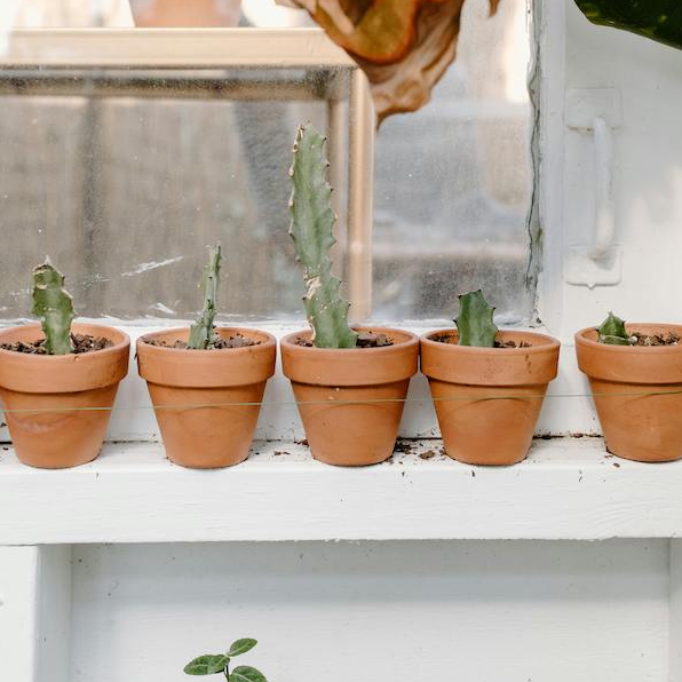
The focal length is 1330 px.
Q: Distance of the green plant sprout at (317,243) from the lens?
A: about 1011 millimeters
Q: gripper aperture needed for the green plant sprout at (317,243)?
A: about 30 millimeters
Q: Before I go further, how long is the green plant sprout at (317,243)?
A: about 171 millimeters
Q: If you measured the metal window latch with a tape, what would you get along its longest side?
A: about 166 millimeters
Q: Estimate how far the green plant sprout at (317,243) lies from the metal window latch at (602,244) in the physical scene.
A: about 258 millimeters
